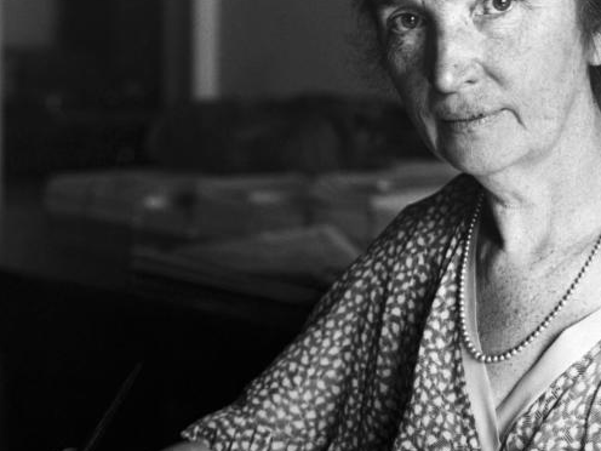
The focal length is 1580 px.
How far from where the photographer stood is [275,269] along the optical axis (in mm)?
2263

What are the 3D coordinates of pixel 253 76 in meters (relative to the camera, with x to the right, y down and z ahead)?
(-0.09, -0.27, 2.91)

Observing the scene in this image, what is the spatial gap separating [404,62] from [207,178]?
1498mm

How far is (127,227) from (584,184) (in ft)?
5.37

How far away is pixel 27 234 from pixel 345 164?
0.74 meters

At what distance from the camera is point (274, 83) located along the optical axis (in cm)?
284

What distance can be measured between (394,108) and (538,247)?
1.10 metres

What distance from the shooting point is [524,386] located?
1357mm

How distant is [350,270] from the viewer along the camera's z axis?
5.28 feet

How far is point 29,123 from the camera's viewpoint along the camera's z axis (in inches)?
133

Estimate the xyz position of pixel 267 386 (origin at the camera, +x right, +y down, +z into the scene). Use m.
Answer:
(-0.03, 0.16, 1.59)

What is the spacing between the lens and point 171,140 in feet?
10.1

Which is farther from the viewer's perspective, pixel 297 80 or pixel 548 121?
pixel 297 80

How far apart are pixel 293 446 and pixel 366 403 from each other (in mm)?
86

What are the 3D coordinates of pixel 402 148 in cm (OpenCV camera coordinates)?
(16, -12, 249)

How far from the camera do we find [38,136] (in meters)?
3.37

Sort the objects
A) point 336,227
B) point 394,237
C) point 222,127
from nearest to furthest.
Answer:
point 394,237
point 336,227
point 222,127

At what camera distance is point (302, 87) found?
2747 mm

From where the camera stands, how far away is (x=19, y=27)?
3367 mm

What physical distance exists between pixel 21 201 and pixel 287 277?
130 cm

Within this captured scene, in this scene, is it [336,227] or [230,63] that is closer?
[336,227]

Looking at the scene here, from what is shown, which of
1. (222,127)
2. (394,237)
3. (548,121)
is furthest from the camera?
(222,127)

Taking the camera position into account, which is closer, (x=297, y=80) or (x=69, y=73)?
(x=297, y=80)
